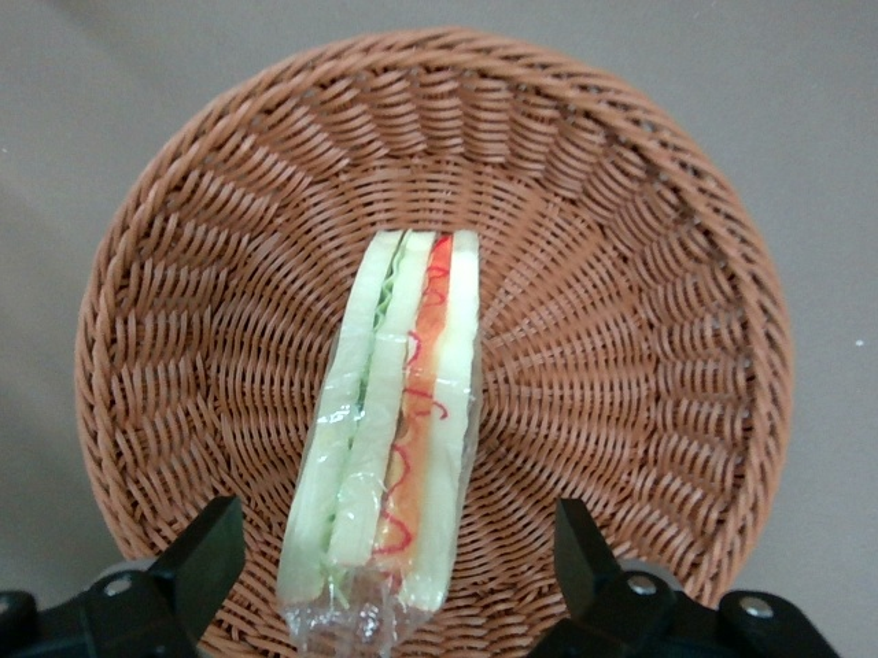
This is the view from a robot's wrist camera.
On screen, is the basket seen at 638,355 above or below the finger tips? above
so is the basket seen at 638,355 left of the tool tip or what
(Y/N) N
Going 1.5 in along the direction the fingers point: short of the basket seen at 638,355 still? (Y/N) Y
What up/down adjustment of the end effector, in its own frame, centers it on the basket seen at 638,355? up: 1.1 in
